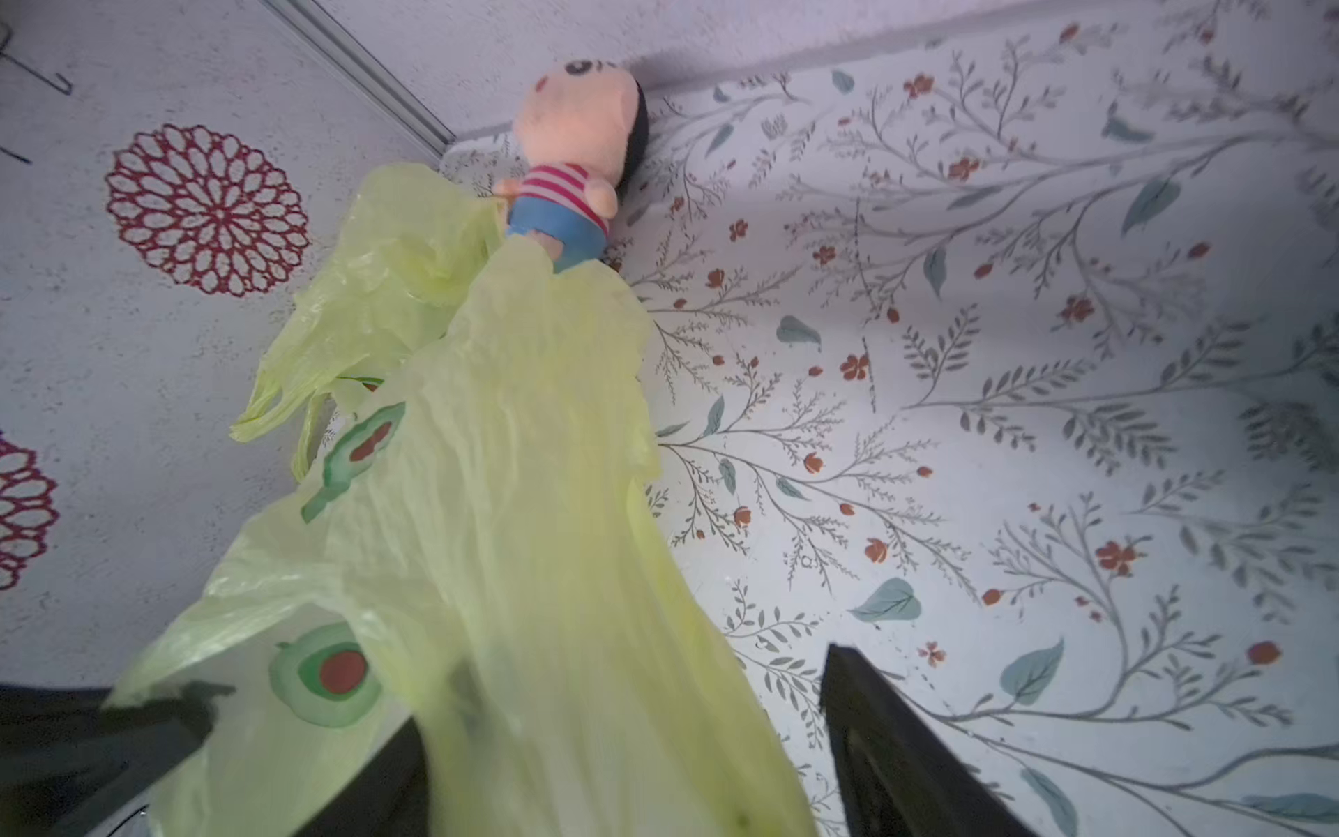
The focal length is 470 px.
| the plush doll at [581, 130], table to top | 9.6 centimetres |
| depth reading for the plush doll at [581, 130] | 37.4 centimetres |
